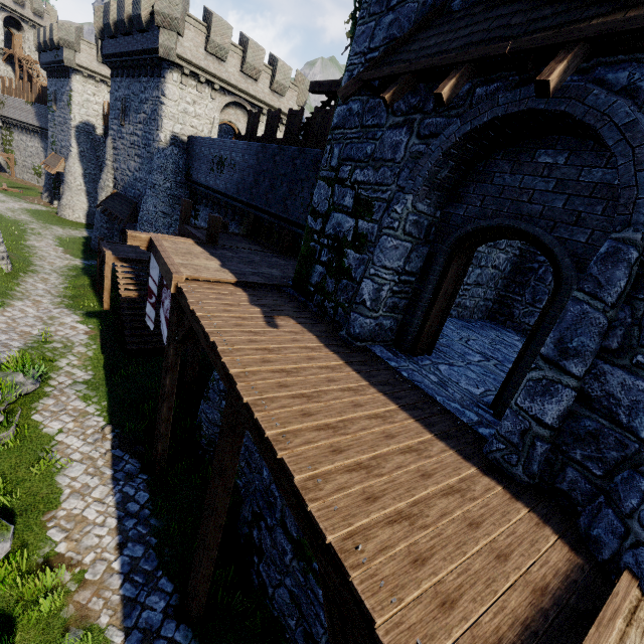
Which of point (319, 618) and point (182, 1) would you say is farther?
point (182, 1)

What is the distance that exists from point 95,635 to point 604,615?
781 cm

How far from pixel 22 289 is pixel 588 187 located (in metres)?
23.4

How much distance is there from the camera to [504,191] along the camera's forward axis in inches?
203

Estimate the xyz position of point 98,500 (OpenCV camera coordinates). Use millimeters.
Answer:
(-5622, 4485, 8086)

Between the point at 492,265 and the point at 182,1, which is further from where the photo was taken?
the point at 182,1

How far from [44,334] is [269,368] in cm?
1433

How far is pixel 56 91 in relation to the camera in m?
33.7

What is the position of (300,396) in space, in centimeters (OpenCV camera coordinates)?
(-29, 101, 433)

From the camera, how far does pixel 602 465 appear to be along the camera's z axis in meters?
3.49

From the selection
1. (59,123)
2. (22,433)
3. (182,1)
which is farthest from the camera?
(59,123)

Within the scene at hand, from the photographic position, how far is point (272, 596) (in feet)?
22.8

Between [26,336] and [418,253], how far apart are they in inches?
627

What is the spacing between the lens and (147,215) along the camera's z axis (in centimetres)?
2131

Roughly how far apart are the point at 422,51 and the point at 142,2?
22708 millimetres

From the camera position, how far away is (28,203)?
3578cm

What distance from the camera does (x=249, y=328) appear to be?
5891 millimetres

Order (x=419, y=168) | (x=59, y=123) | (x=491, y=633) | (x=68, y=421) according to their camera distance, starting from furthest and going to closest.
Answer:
(x=59, y=123) > (x=68, y=421) > (x=419, y=168) > (x=491, y=633)

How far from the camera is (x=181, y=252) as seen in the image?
9.08 m

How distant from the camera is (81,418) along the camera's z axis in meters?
10.2

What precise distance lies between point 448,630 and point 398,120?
6898 millimetres

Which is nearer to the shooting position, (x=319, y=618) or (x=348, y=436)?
(x=348, y=436)

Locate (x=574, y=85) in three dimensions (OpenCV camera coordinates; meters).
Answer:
(2.89, -2.71, 3.69)
